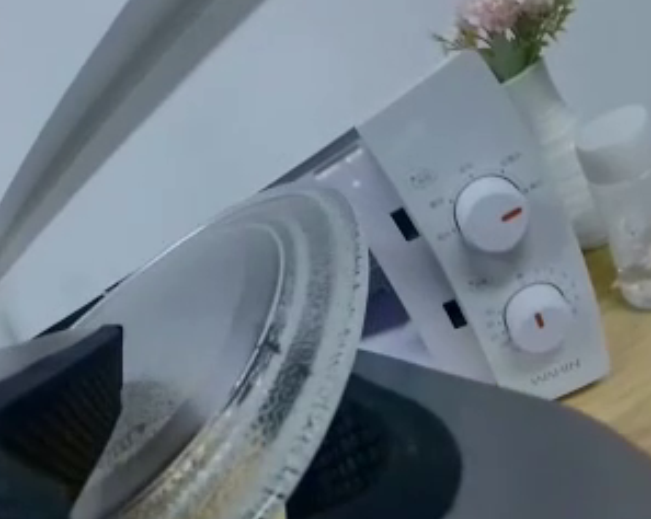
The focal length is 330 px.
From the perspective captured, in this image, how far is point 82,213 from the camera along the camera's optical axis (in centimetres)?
93.1

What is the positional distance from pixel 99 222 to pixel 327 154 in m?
1.010

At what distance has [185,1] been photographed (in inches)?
22.16

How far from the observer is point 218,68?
0.636 metres

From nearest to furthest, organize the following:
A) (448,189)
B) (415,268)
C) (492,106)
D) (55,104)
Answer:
1. (492,106)
2. (448,189)
3. (415,268)
4. (55,104)

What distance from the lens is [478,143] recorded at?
0.582ft

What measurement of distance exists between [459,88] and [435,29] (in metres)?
0.501

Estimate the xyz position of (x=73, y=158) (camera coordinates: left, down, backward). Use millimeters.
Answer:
(824, -312, -844)

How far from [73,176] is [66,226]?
0.229 metres

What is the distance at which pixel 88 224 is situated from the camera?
3.085 feet

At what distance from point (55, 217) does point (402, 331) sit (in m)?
1.271

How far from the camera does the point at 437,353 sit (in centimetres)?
28.0

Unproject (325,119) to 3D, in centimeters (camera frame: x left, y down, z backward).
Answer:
(-1.1, -27.7, -64.2)

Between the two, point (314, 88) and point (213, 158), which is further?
point (213, 158)

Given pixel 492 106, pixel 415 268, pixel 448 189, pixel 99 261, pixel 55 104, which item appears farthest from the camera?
pixel 99 261

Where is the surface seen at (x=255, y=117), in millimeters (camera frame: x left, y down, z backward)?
(140, -308, -668)

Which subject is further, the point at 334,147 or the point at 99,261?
the point at 99,261

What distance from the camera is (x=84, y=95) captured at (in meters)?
0.643

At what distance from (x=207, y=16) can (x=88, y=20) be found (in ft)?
0.948

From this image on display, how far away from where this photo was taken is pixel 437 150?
183mm

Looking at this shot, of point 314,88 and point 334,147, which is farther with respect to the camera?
point 314,88

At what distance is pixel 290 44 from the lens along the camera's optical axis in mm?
588

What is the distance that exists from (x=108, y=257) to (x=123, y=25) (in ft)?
2.527
